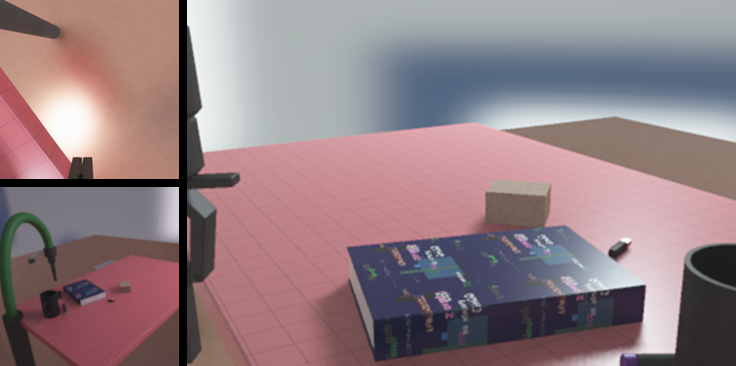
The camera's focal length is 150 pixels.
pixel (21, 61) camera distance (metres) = 1.10
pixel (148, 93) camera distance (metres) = 1.08
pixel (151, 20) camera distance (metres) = 0.96
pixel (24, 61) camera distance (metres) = 1.09
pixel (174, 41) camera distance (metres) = 0.98
